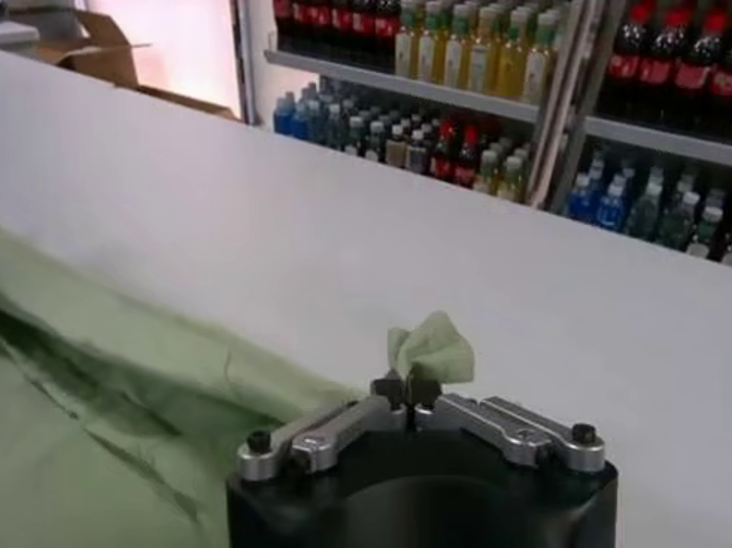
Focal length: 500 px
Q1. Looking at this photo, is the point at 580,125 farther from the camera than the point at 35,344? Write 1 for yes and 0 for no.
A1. 1

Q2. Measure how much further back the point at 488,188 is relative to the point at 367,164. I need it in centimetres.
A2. roughly 67.6 centimetres

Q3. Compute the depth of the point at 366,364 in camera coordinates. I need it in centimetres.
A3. roughly 37.8 centimetres

